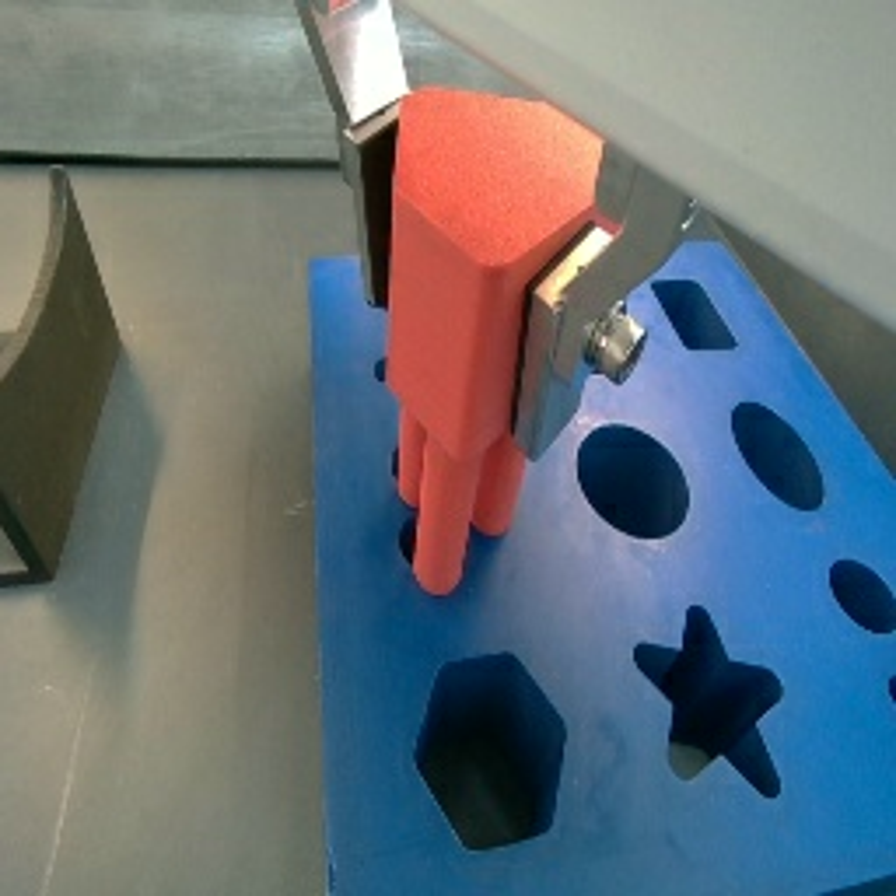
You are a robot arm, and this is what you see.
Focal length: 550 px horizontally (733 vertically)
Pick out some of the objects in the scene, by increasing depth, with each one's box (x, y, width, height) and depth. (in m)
- blue shape sorting board: [312, 242, 584, 654]; 0.190 m
- black curved bracket: [0, 168, 119, 420]; 0.231 m

